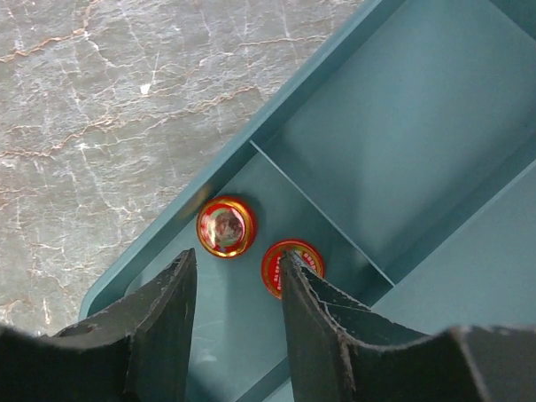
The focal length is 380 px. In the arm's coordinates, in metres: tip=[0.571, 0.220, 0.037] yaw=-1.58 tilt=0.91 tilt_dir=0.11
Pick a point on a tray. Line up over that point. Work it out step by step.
Tray: at (424, 159)
Spot straight below the gripper: (241, 255)
Offset right in the image ≈ 0.075 m
Offset up in the image ≈ 0.039 m
Image right, in the arm's axes = (cos(yaw), sin(yaw)) = (cos(-1.58), sin(-1.58)) = (-0.009, -1.000)
Image up, in the arm's axes = (-sin(yaw), cos(yaw)) = (1.000, -0.009)
Move = offset right · image right + offset up · image up = 0.075 · (-0.009, -1.000) + 0.039 · (1.000, -0.009) = (0.038, -0.075) m
New position = tip + move = (0.571, 0.220) + (0.038, -0.075) = (0.609, 0.145) m
Length of the move = √(0.038² + (-0.075)²) = 0.084 m
Already lined up (within 0.02 m)? 0.084 ≥ 0.02, so no
